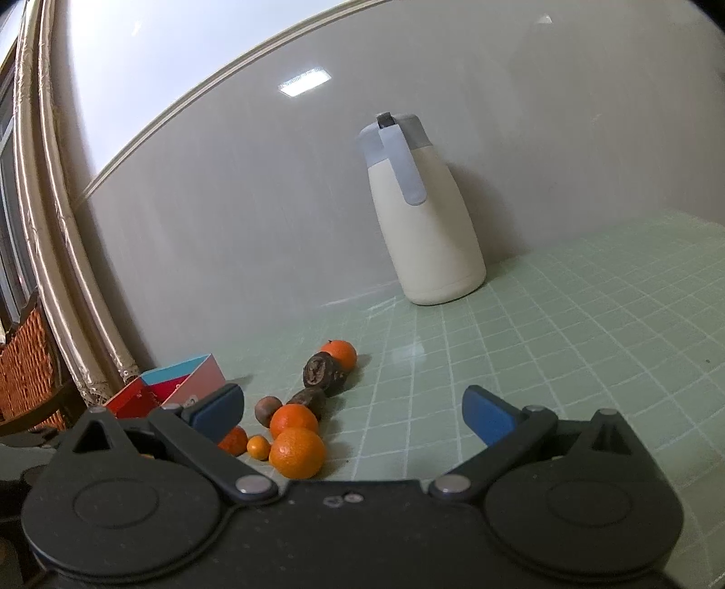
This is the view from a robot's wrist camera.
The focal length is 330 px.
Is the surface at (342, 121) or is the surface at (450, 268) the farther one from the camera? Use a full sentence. Looking at the surface at (342, 121) and the surface at (450, 268), the one further back is the surface at (342, 121).
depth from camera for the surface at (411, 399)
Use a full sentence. The picture puts the surface at (411, 399) at a depth of 27.0 cm.
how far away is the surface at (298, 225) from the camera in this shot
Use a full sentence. Looking through the camera, the surface at (298, 225) is about 58.7 cm away.
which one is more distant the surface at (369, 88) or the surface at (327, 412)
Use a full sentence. Out of the surface at (369, 88) and the surface at (327, 412), the one further from the camera is the surface at (369, 88).
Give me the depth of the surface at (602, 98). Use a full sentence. The picture puts the surface at (602, 98) at a depth of 38.0 cm.
